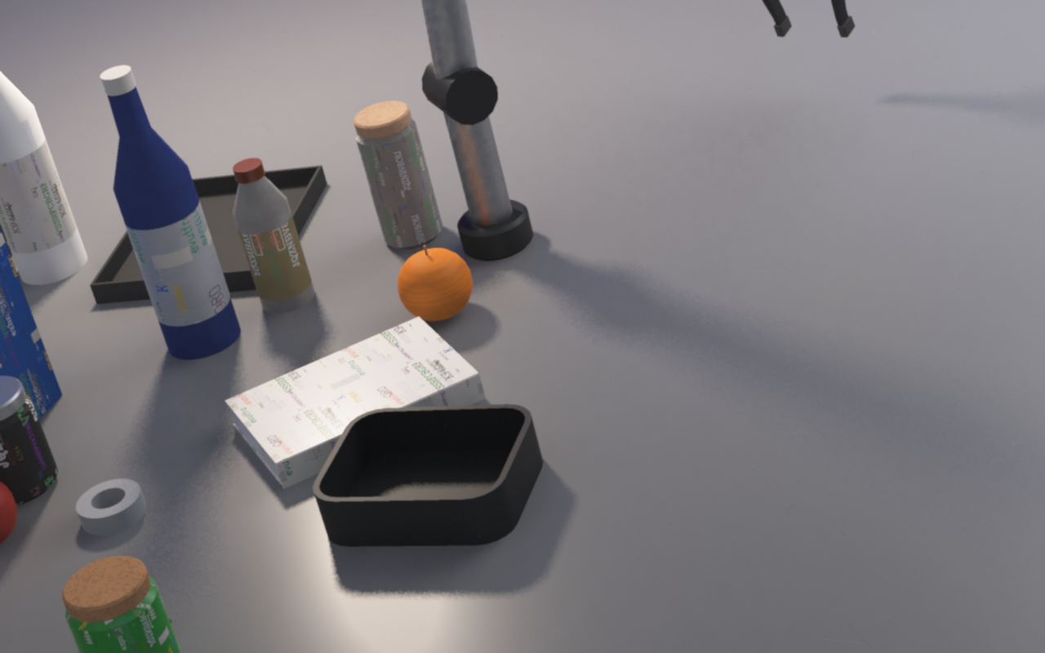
(1) What's the distance from my viewpoint to the jar at <117, 609>? Answer in feet. Digits only.
Solution: 5.8
(2) the depth at point <389, 344>? Answer in feet. Digits only.
Solution: 7.2
(3) Relative to point <909, 530>, how far back does point <251, 161> sit? Answer in feet. Digits only.
Solution: 1.6
(4) In this picture, how far from the camera is the tray at <429, 476>? Answer in feet. Digits only.
Solution: 6.6
(5) How far from the camera would you say the bottle at <168, 231> is? Answer in feet. Digits only.
Solution: 7.3
(6) How far into the scene is point <11, 206>, counting from the camera? Answer in feet. Digits only.
Solution: 8.1
(7) Is point <382, 158> in excess of 10 feet from the lens?
Solution: No.
